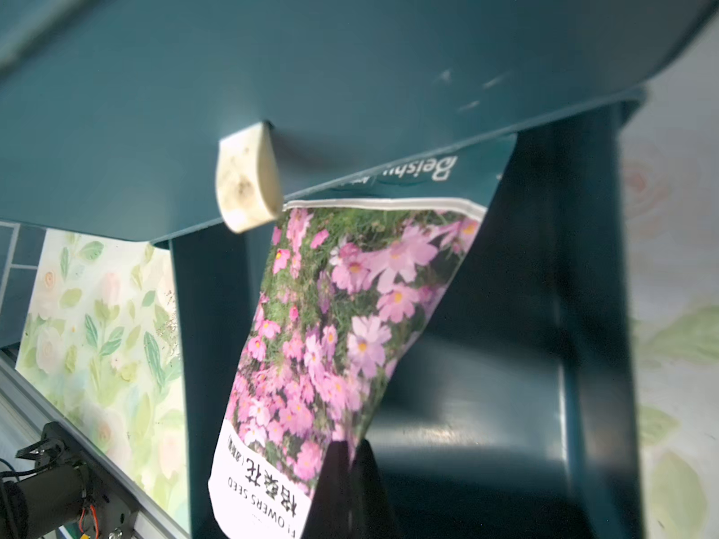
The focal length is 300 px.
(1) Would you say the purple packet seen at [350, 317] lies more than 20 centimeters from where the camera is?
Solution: No
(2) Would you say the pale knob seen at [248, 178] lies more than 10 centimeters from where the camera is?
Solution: No
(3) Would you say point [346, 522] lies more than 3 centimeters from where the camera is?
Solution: Yes
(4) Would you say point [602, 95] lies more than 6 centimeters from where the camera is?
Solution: Yes
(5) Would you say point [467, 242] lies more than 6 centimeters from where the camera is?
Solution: Yes
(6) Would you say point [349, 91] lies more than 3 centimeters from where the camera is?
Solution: Yes
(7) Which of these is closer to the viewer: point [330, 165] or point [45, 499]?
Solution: That would be point [330, 165].
